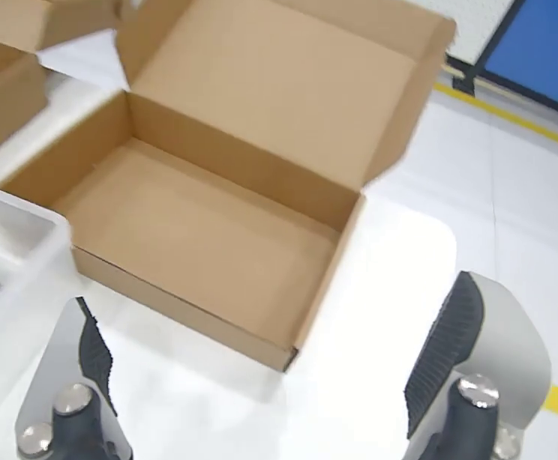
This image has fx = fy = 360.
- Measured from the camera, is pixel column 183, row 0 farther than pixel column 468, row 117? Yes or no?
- No.
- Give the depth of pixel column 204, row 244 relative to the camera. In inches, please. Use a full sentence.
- Seen from the camera, pixel column 204, row 244 lies at a depth of 15.9 inches.
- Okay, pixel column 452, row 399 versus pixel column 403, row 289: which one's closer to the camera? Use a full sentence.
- Between pixel column 452, row 399 and pixel column 403, row 289, the lens is nearest to pixel column 452, row 399.
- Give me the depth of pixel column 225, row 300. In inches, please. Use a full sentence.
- Pixel column 225, row 300 lies at roughly 14.5 inches from the camera.
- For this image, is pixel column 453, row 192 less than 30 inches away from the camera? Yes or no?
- No.
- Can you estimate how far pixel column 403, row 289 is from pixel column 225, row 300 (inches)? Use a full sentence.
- The vector from pixel column 225, row 300 to pixel column 403, row 289 has a length of 8.3 inches.
